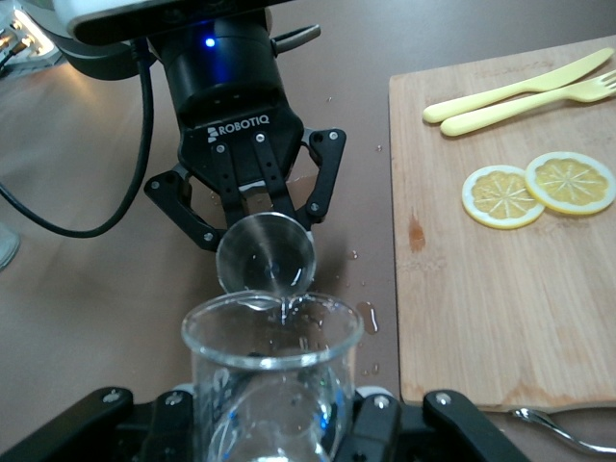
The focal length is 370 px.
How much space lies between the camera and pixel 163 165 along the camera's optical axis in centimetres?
45.9

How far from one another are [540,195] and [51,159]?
62.1cm

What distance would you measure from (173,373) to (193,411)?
0.687 ft

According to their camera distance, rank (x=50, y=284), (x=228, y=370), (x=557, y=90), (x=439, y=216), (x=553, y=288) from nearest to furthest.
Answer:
(x=228, y=370), (x=553, y=288), (x=439, y=216), (x=557, y=90), (x=50, y=284)

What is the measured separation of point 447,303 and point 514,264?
53 millimetres

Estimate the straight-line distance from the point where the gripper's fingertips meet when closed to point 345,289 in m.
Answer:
0.136

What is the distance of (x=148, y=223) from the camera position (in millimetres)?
403

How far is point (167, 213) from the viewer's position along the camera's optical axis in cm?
21.5

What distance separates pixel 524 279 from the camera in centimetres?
24.1

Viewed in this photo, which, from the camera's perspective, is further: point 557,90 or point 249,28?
point 557,90

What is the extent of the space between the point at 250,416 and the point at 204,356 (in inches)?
0.76

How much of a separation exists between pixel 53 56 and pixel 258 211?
0.820m

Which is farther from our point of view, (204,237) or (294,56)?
(294,56)

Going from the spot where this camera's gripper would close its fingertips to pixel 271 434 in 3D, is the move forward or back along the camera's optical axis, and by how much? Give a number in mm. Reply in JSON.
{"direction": "back", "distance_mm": 76}

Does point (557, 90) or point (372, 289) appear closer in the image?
point (372, 289)

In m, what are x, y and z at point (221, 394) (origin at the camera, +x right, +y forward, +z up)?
(-0.023, 0.095, -0.041)

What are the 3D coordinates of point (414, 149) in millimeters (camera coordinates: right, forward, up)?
(93, 333, 75)

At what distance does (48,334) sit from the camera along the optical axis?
1.152ft

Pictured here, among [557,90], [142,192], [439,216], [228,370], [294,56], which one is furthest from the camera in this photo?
[294,56]

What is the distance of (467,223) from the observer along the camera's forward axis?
0.907 ft

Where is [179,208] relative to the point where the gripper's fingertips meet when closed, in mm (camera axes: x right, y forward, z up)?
(-65, 51, 74)

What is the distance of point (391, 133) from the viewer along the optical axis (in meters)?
0.355

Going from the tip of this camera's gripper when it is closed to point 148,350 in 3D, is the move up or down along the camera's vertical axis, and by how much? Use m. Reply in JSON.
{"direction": "down", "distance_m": 0.039}

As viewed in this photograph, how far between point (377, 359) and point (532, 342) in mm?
96

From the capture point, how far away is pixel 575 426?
20.3 centimetres

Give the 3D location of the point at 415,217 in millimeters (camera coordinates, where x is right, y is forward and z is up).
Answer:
(82, 292, 12)

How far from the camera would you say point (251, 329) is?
4.99 inches
